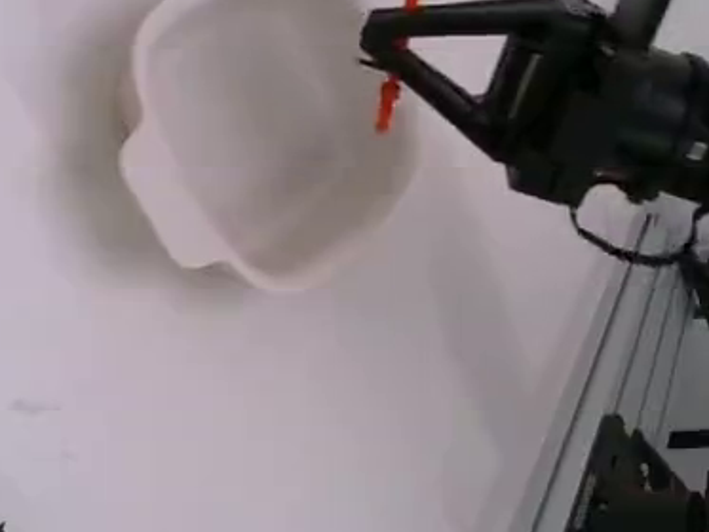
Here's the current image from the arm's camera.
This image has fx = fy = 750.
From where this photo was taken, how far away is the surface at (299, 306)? 15.6 inches
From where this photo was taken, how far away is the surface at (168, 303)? 13.0 inches
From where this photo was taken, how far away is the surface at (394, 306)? 18.2 inches
